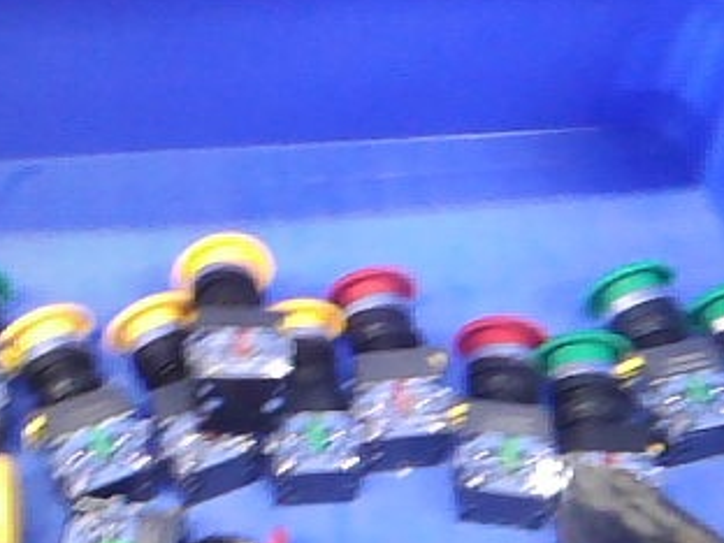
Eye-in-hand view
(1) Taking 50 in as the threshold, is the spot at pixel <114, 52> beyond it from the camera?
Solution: no
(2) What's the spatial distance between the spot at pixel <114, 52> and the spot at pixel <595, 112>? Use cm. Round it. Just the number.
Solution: 23
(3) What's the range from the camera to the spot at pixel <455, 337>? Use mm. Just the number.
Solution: 465
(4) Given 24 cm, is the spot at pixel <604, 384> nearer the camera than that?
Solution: no
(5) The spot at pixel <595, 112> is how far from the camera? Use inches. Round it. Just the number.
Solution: 22
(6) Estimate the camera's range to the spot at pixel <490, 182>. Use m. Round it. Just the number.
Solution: 0.54
